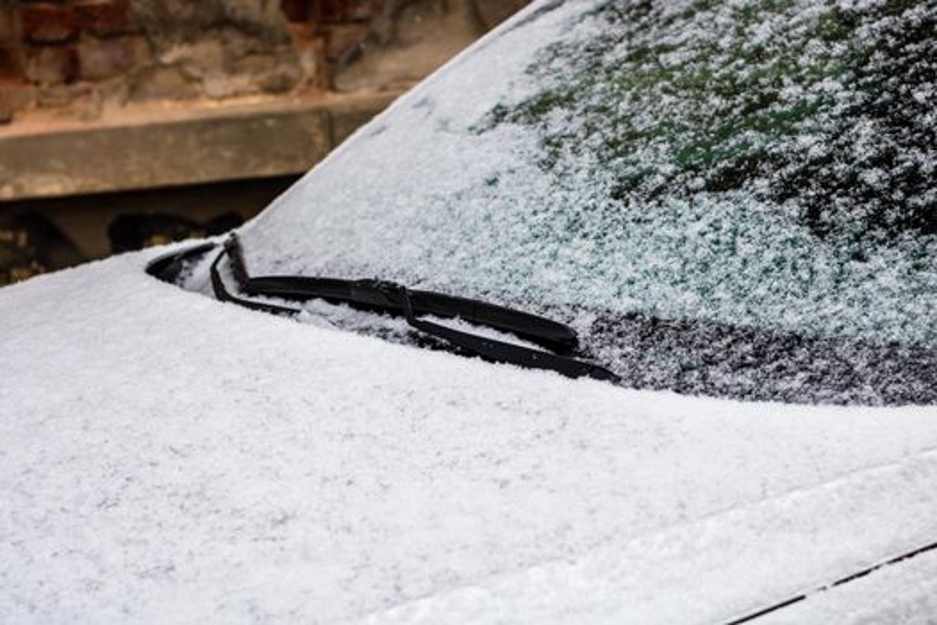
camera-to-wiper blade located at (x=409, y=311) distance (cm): 214
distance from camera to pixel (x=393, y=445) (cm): 190
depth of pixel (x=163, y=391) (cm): 203
